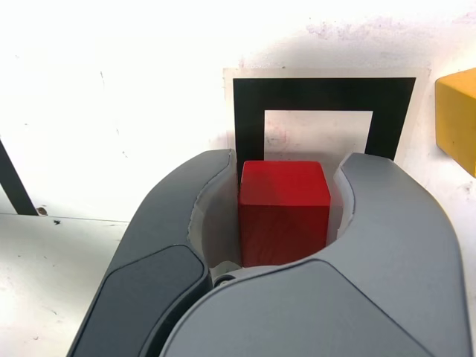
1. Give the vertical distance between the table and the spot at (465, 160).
About 33 millimetres
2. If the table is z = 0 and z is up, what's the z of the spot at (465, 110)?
About 29 millimetres
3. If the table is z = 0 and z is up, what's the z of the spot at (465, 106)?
About 29 millimetres
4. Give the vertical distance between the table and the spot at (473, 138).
About 37 millimetres
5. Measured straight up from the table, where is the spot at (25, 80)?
About 0 millimetres
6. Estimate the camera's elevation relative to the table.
About 168 millimetres
